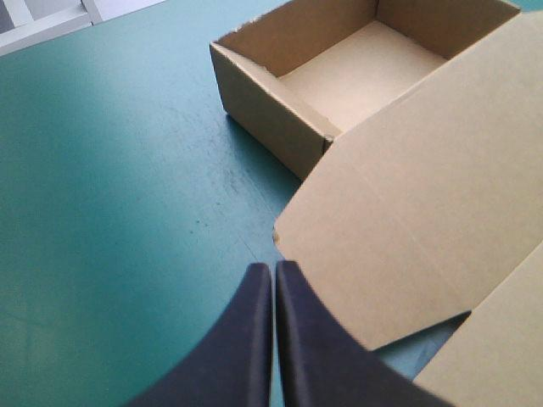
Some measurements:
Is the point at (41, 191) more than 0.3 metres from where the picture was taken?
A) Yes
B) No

A) Yes

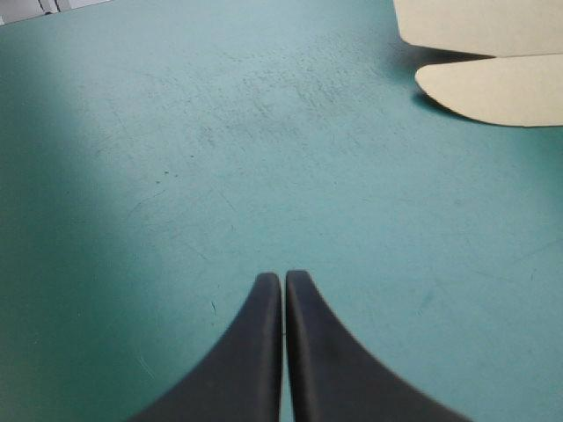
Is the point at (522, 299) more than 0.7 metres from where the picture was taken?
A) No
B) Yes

A) No

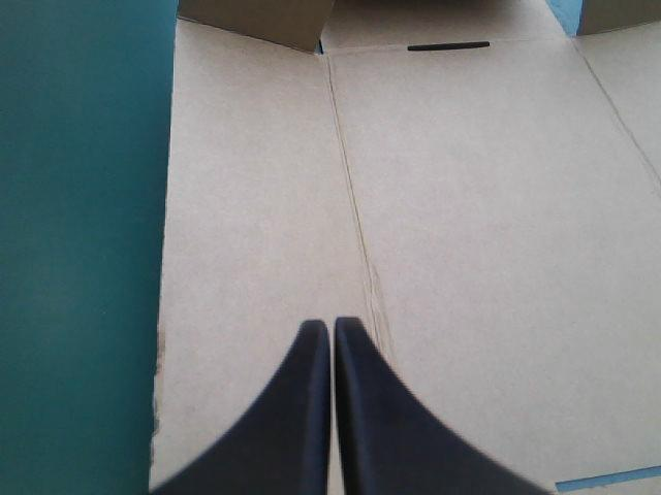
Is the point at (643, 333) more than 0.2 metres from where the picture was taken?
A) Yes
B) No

A) Yes

